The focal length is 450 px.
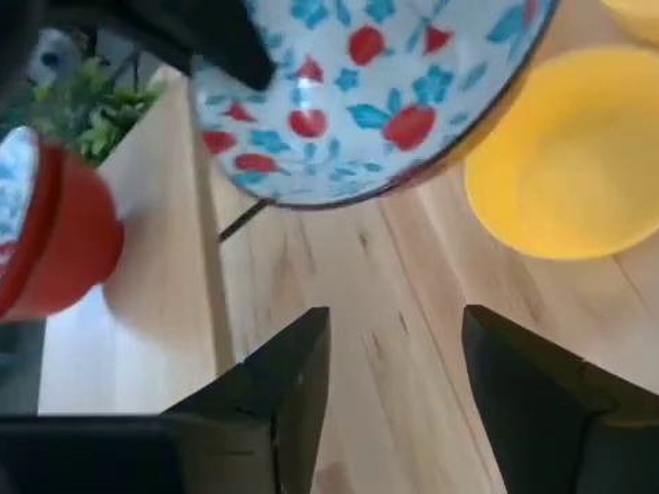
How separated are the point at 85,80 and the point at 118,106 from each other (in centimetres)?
4.5

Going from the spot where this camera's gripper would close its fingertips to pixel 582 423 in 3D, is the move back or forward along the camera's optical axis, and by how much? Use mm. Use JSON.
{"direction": "back", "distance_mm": 51}

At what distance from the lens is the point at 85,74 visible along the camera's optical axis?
21.26 inches

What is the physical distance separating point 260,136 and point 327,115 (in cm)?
2.8

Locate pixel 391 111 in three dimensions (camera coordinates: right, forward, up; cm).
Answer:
(2.3, 16.0, 4.9)

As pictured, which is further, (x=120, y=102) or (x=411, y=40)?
(x=120, y=102)

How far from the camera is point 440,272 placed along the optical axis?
1.004 feet

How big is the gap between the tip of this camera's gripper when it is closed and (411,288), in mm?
214

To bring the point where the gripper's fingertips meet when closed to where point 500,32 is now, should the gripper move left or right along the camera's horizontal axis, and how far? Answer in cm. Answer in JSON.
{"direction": "right", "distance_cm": 3.4}

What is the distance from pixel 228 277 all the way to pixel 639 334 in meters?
0.363

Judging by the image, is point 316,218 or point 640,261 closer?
point 640,261

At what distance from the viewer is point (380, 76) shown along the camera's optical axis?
0.540 feet

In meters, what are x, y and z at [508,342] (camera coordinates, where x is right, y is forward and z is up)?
(0.034, 0.081, -0.018)

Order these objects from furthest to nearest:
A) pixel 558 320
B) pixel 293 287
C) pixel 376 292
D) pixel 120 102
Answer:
pixel 120 102
pixel 293 287
pixel 376 292
pixel 558 320

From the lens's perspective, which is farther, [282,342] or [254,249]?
[254,249]

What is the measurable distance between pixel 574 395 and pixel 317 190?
0.319 feet

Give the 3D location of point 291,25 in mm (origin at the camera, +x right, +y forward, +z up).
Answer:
(-13, 160, 79)

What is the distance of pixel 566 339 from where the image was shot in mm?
241

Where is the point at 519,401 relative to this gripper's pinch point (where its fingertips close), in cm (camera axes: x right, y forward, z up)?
(1.6, -3.3, -0.7)

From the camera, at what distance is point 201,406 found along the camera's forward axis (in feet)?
0.198

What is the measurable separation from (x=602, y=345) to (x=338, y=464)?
0.196 metres

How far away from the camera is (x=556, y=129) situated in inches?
10.70

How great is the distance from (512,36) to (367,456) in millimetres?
274

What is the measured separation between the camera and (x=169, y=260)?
0.260 meters

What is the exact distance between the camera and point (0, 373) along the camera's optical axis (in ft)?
10.207

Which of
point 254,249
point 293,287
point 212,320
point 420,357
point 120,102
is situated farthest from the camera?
point 120,102

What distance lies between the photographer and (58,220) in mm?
243
